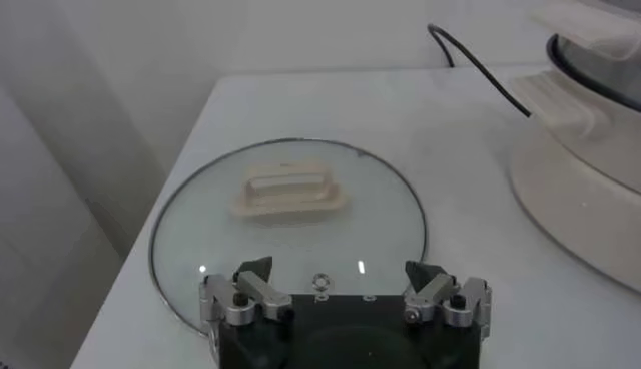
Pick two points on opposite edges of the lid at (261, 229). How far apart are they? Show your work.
Real span: about 27.8 cm
Opposite edges: (150, 248), (419, 203)
Span in pixels = sqrt((419 - 150)^2 + (248 - 203)^2) = 273 px
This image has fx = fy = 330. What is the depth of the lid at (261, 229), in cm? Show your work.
Distance = focal length * real span / span in pixels = 330 * 27.8 / 273 = 33.6 cm
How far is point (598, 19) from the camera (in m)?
0.22
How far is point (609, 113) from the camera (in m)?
0.24
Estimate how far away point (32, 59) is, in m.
0.58
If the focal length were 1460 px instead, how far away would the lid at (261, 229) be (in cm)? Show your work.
Distance = focal length * real span / span in pixels = 1460 * 27.8 / 273 = 148.7 cm
